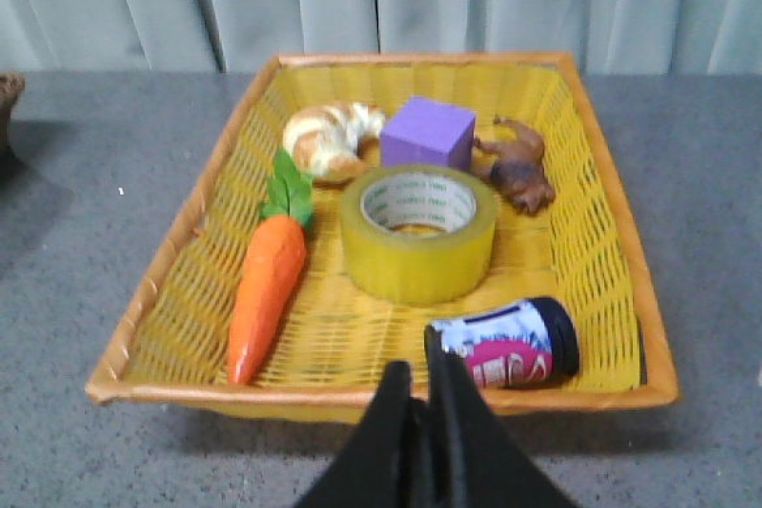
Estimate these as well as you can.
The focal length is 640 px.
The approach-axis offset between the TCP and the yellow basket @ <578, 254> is 12.2 in.
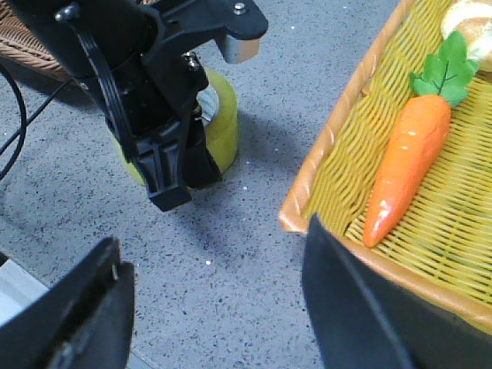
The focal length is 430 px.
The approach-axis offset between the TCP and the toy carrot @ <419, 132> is 8.6 in.
